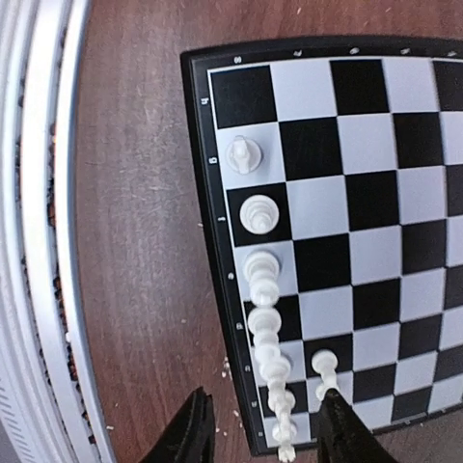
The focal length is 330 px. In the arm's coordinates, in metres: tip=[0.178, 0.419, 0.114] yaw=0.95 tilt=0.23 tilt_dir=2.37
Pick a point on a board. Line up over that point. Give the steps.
Board: pixel (394, 144)
Spot straight below the gripper: (258, 297)
Offset right in the image ≈ 0.077 m
Offset up in the image ≈ 0.083 m
Image right, in the arm's axes = (cos(yaw), sin(yaw)) = (cos(0.95), sin(0.95)) = (0.582, 0.813)
Image up, in the arm's axes = (-sin(yaw), cos(yaw)) = (-0.813, 0.582)
Move = offset right * image right + offset up * image up = 0.077 * (0.582, 0.813) + 0.083 * (-0.813, 0.582) = (-0.023, 0.111) m
New position = tip + move = (0.178, 0.419) + (-0.023, 0.111) = (0.155, 0.530) m
Distance to move = sqrt((-0.023)^2 + 0.111^2) = 0.113 m
Lined up before the move (within 0.02 m)? 0.113 >= 0.02, so no
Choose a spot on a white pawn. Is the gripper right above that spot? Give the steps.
White pawn: pixel (324, 362)
Spot straight below the gripper: (258, 297)
Offset right in the image ≈ 0.040 m
Offset up in the image ≈ -0.047 m
Image right, in the arm's axes = (cos(yaw), sin(yaw)) = (cos(0.95), sin(0.95)) = (0.582, 0.813)
Image up, in the arm's axes = (-sin(yaw), cos(yaw)) = (-0.813, 0.582)
Move = offset right * image right + offset up * image up = 0.040 * (0.582, 0.813) + (-0.047) * (-0.813, 0.582) = (0.061, 0.005) m
New position = tip + move = (0.178, 0.419) + (0.061, 0.005) = (0.239, 0.424) m
Distance to move = sqrt(0.061^2 + 0.005^2) = 0.061 m
Lined up (within 0.02 m)? 0.061 >= 0.02, so no
